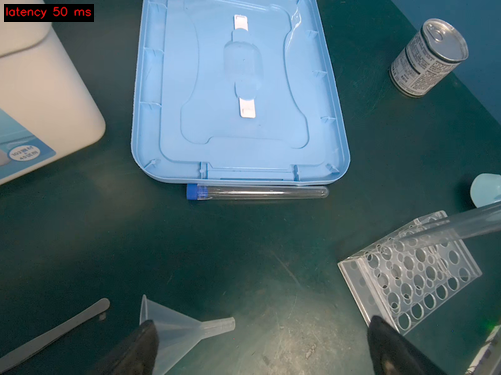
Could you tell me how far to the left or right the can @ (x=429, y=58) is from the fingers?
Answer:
right: 9.3 in
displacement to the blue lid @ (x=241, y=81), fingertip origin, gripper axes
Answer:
left: 0.8 in; up: 4.0 in; forward: 9.8 in
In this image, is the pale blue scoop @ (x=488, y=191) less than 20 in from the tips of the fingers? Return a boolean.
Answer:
true
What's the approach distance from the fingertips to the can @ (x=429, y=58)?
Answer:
11.0 in
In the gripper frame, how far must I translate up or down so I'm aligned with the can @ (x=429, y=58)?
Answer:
up: 5.1 in
